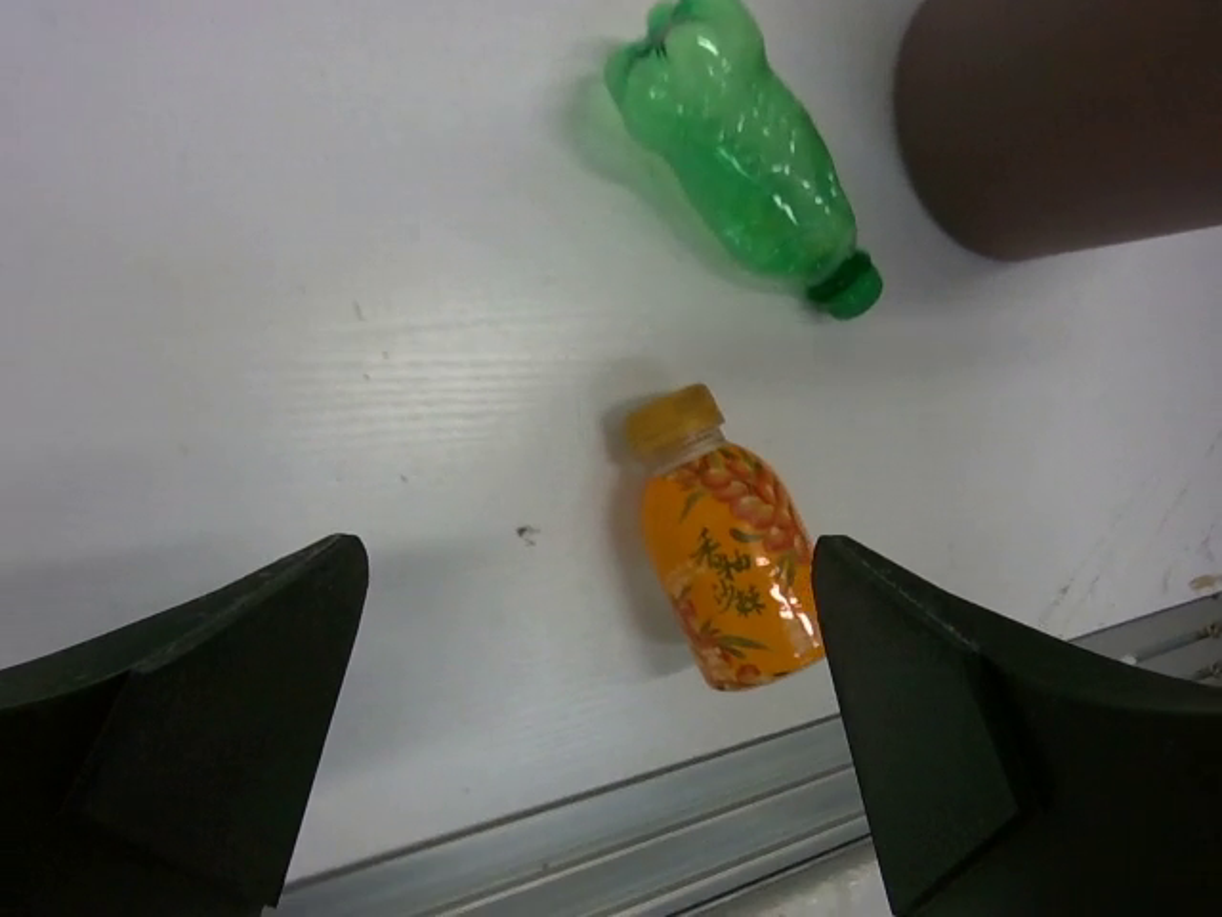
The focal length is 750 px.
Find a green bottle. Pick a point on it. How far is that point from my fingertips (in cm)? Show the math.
Where the fingertips would meet: at (586, 551), depth ≈ 14.9 cm
Green bottle: at (701, 100), depth ≈ 27.9 cm
Ahead = object depth - fingertip depth = 27.9 - 14.9 = 13.0 cm
Right of the fingertips ≈ 3.8 cm
Down from the fingertips ≈ -15.5 cm
Total distance = √(ahead² + right² + down²) = √(13.0² + 3.8² + (-15.5)²) = 20.6 cm
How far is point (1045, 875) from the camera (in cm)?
7.3
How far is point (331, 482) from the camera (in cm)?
27.4
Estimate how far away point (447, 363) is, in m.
0.292
